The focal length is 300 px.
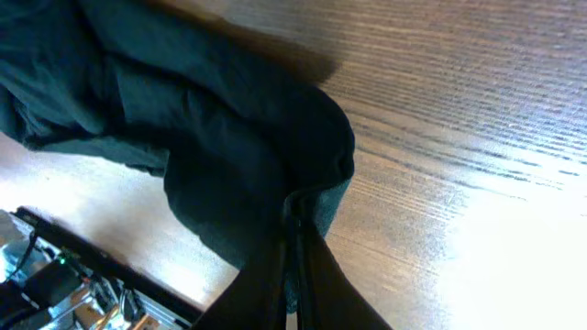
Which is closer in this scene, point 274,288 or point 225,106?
point 274,288

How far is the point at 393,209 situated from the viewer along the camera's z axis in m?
0.184

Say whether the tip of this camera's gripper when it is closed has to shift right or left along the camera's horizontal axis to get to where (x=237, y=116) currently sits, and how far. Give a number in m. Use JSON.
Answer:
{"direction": "left", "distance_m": 0.035}

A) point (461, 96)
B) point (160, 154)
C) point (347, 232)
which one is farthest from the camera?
point (160, 154)

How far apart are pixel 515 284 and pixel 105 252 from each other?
1.725ft

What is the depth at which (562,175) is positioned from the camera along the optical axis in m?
0.134

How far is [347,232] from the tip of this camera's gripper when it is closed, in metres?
0.124

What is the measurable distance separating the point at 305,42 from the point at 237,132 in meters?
0.071

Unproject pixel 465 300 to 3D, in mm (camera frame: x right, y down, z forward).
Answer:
(114, 89, 192)

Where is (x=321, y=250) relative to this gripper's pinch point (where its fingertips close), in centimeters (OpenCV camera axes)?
(0.8, -1.3, -2.0)

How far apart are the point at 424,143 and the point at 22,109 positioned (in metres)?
0.366

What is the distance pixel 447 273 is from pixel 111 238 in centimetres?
43.5

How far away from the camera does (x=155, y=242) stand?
1.202 feet

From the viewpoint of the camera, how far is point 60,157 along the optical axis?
0.372 metres

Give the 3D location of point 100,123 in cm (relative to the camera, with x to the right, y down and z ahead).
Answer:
(-15.9, -3.4, 24.7)

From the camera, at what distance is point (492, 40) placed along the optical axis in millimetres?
122

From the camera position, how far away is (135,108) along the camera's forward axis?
0.755 feet

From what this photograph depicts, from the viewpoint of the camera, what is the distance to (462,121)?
0.465 feet

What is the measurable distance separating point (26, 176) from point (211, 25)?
0.483 m

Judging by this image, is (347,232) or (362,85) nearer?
(362,85)

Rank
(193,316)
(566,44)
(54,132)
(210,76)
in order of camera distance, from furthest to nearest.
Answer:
(193,316)
(54,132)
(210,76)
(566,44)

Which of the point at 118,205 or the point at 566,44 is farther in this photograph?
the point at 118,205

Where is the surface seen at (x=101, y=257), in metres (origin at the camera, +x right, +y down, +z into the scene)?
(-0.312, 0.154, 0.486)

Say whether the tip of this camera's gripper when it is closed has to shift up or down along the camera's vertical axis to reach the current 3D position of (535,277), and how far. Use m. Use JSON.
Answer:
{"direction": "down", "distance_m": 0.028}

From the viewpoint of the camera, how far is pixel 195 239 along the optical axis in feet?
1.036

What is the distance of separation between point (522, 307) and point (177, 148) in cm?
25.0

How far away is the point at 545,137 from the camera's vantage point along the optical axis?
0.129 meters
